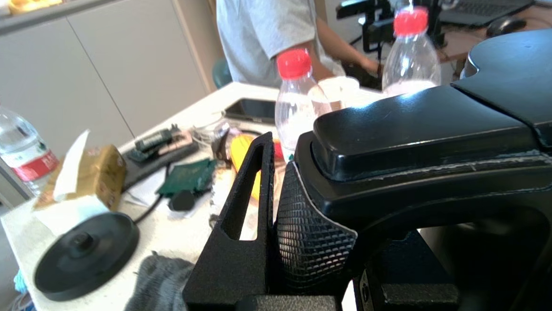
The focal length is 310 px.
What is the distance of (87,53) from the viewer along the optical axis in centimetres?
150.8

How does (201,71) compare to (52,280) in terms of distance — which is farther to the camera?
(201,71)

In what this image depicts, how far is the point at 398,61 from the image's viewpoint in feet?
1.129

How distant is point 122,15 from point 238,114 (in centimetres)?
131.4

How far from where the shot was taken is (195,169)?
52.0cm

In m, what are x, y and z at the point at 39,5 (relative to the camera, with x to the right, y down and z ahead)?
(-1.084, -0.684, 1.414)

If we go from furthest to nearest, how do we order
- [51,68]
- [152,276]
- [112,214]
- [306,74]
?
1. [51,68]
2. [112,214]
3. [152,276]
4. [306,74]

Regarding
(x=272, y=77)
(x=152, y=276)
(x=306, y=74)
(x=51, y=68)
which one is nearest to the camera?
(x=306, y=74)

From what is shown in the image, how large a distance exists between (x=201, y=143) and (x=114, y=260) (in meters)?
0.278

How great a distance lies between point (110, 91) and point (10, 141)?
47.95 inches

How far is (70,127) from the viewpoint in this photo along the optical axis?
151.4 centimetres

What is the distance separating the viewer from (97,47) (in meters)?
1.534

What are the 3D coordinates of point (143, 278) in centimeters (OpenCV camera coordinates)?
(-15.5, 14.4, 35.4)

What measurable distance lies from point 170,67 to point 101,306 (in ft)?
5.612

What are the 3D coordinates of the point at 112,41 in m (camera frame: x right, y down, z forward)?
(-0.838, -0.581, 1.580)

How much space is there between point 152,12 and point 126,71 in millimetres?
367

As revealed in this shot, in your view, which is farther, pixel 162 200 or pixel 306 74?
pixel 162 200

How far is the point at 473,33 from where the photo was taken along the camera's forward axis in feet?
3.049

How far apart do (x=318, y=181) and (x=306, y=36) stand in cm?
73.6

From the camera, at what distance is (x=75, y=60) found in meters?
1.476

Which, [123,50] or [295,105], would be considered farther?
[123,50]

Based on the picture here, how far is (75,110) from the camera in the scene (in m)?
1.515

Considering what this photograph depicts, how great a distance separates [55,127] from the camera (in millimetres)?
1467
